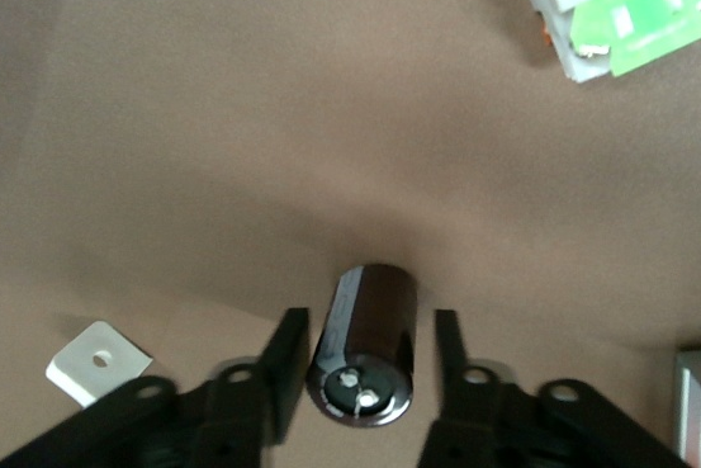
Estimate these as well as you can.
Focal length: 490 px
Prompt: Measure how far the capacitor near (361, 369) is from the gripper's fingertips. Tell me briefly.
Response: About 1.6 inches.

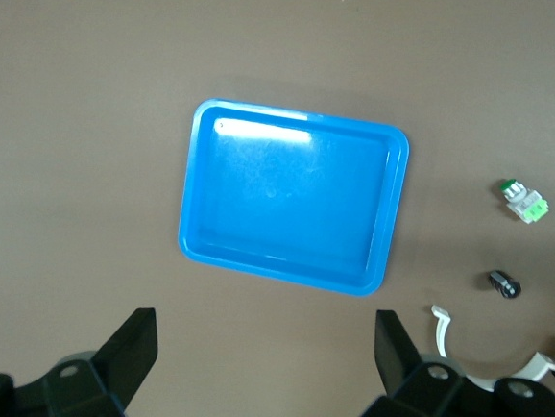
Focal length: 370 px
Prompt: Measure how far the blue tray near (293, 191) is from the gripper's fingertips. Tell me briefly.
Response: About 17.3 inches.

